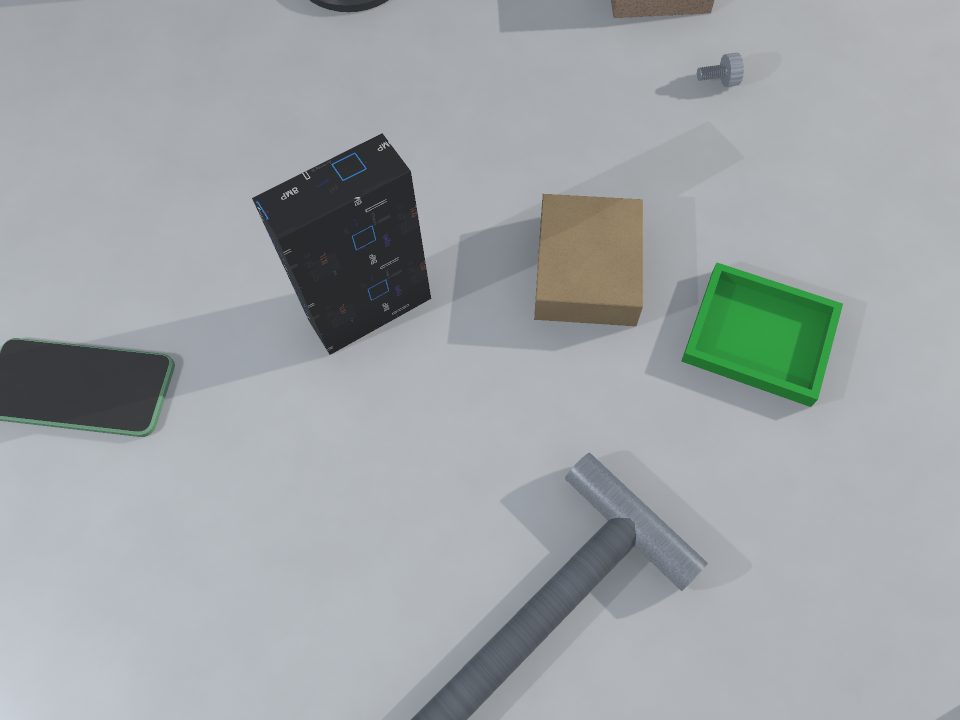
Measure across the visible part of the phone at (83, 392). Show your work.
True span ≈ 6.9 cm
Edges: (79, 429), (88, 346)
Apparent span = √((88 - 79)² + (429 - 346)²) = 83 px
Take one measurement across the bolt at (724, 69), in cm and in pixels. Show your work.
True span ≈ 4.0 cm
Edges: (697, 73), (743, 68)
Apparent span = √((743 - 697)² + (73 - 68)²) = 46 px
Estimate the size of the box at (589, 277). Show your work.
True span ≈ 10.6 cm
Edges: (587, 322), (595, 197)
Apparent span = √((595 - 587)² + (322 - 197)²) = 125 px
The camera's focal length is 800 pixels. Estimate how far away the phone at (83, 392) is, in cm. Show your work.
Depth = focal length · true span / apparent span = 800 · 6.9 / 83 = 66.5 cm
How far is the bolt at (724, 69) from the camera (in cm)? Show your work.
Depth = focal length · true span / apparent span = 800 · 4.0 / 46 = 69.6 cm
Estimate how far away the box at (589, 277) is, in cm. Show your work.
Depth = focal length · true span / apparent span = 800 · 10.6 / 125 = 67.8 cm
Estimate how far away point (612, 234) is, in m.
0.644
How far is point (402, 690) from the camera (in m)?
0.535
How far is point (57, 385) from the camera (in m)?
0.627
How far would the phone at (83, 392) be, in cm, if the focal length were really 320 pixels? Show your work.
Depth = focal length · true span / apparent span = 320 · 6.9 / 83 = 26.6 cm
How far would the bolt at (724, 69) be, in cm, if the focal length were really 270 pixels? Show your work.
Depth = focal length · true span / apparent span = 270 · 4.0 / 46 = 23.5 cm
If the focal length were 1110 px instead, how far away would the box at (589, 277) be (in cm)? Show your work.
Depth = focal length · true span / apparent span = 1110 · 10.6 / 125 = 94.1 cm
